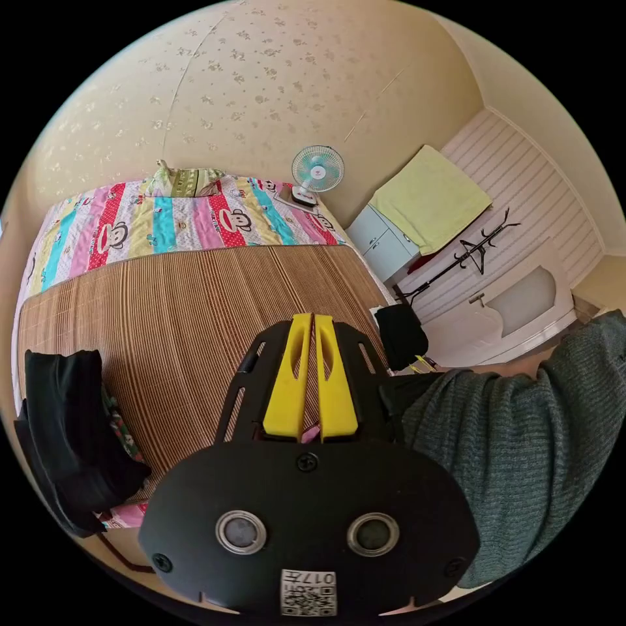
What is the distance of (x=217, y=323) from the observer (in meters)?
0.59

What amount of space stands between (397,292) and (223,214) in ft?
7.90

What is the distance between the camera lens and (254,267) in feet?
2.55

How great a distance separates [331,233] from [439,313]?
1774 mm

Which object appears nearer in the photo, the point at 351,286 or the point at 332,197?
the point at 351,286

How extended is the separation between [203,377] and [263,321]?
0.30m

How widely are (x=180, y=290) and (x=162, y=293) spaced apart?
0.07m

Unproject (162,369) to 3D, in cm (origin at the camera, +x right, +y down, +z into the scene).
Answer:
(-46.8, 15.2, 43.0)

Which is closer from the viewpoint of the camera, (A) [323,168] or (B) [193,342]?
(B) [193,342]

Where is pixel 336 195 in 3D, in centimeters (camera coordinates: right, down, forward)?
(21.6, -130.7, 167.0)

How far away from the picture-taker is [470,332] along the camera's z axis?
5.736ft

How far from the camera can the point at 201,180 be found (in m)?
0.74

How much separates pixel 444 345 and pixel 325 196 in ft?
7.54

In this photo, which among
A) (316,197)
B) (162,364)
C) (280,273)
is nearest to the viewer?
(162,364)

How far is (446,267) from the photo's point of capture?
176.9 cm

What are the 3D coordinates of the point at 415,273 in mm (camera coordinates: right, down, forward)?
(1275, -593, 2126)

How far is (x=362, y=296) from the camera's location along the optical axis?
104.4 cm

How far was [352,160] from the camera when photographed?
4.276ft

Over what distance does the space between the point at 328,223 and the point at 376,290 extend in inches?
23.97

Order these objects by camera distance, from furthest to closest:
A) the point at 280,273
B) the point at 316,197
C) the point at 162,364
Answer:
the point at 316,197 > the point at 280,273 > the point at 162,364

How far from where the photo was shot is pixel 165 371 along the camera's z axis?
434 millimetres

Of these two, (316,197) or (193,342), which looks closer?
(193,342)

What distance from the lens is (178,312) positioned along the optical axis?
1.735 ft
